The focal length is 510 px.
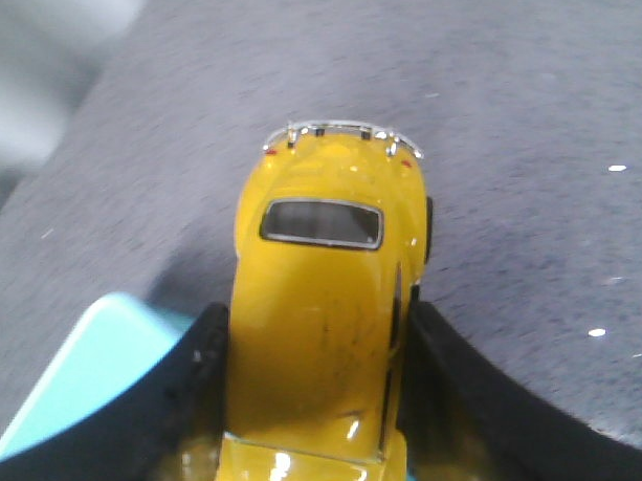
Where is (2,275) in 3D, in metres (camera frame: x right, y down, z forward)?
(-0.213, 0.023, 0.348)

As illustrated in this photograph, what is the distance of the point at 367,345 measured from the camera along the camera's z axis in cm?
9.8

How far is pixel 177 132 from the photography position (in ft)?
1.118

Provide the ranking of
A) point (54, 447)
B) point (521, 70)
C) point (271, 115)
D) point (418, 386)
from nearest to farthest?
point (54, 447) < point (418, 386) < point (521, 70) < point (271, 115)

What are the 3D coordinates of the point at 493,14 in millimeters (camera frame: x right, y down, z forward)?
(103, -135, 306)

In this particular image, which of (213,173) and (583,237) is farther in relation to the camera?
(213,173)

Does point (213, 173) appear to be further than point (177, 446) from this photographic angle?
Yes

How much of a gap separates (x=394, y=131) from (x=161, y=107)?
0.524ft

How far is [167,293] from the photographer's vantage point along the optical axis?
317mm

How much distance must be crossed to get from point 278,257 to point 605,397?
0.221m

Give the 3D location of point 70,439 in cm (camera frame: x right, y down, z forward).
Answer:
(-2.9, 2.3, 6.2)

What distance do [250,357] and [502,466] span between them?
51 millimetres

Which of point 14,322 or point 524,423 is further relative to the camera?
point 14,322

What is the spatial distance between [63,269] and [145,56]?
156 millimetres

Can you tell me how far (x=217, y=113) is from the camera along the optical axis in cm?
33.7

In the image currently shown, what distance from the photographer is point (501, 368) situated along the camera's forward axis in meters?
0.266

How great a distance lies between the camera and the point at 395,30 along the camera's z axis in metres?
0.319

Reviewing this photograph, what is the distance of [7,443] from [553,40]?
0.335 meters

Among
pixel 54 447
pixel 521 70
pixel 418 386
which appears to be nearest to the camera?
pixel 54 447

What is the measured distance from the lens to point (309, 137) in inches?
4.84

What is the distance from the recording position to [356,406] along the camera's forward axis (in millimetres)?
97

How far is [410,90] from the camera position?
0.309 metres

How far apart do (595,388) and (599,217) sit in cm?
8.5
